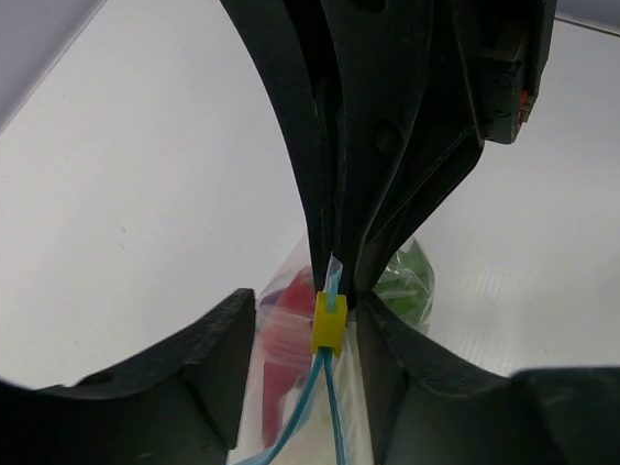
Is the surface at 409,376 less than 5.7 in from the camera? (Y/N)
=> Y.
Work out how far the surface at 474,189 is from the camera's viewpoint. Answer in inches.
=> Roughly 17.6 in.
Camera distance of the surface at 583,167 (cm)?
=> Roughly 45.5 cm.
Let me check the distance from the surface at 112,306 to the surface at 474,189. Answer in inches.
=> Roughly 15.0 in.
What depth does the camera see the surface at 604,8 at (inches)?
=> Roughly 21.2 in.
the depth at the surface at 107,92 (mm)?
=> Roughly 510 mm.
